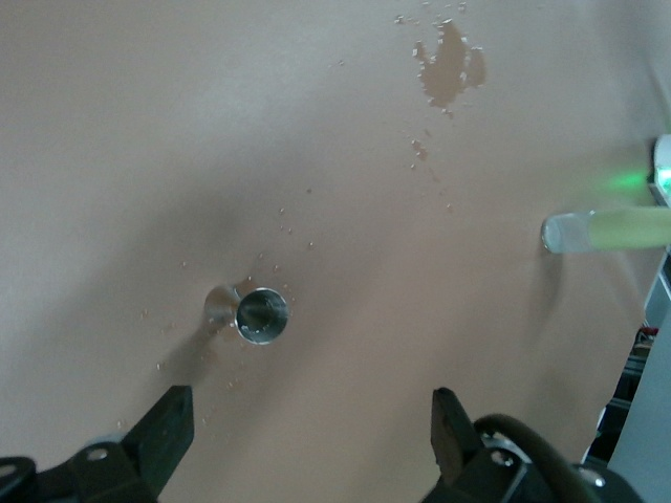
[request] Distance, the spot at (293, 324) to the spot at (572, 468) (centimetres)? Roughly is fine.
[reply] I'd say 41 cm.
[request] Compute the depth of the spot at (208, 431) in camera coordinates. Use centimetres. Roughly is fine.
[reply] I'd say 43 cm.
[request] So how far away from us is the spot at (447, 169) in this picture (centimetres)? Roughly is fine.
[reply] Roughly 63 cm from the viewpoint.
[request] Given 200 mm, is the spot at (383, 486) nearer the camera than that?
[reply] no
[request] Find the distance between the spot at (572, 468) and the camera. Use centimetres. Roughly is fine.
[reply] About 10 cm from the camera.
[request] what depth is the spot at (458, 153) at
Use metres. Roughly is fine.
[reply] Maybe 0.65 m.
